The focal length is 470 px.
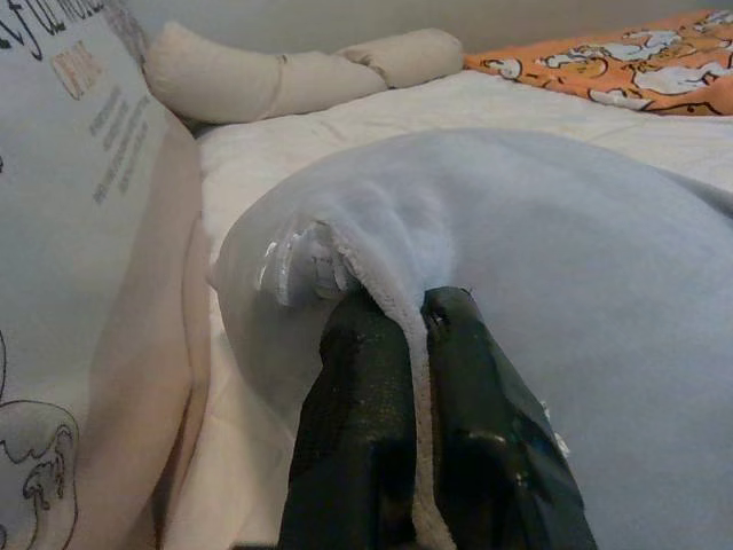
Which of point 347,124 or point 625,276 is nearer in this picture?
point 625,276

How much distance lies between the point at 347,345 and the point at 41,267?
27.4cm

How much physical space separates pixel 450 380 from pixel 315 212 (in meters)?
0.046

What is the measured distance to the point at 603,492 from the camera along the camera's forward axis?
0.250 feet

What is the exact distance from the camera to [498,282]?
0.342 ft

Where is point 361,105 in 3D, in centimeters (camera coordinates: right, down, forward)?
(-2.0, -35.7, 96.5)

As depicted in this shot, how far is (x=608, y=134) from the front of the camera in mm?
722

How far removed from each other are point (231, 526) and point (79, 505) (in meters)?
0.087

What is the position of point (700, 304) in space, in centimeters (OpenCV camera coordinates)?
(7.1, 0.5, 10.1)

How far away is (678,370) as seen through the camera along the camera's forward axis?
8.9 cm

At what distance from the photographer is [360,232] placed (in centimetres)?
8.5

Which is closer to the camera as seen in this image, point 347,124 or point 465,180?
point 465,180

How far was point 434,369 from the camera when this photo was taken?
0.225 ft

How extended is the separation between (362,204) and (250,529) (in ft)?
0.801

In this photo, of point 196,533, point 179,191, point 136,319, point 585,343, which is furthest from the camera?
point 179,191

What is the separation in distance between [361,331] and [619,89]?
961 millimetres

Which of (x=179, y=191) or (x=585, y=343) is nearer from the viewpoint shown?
(x=585, y=343)

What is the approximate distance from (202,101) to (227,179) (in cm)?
28.6

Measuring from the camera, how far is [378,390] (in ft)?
0.209

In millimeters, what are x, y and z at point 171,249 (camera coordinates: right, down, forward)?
(-213, -32, 500)

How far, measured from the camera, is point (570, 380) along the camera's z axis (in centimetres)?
8.8

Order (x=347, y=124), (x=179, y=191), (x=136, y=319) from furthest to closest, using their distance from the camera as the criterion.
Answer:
(x=347, y=124) > (x=179, y=191) > (x=136, y=319)

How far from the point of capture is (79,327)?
0.285m
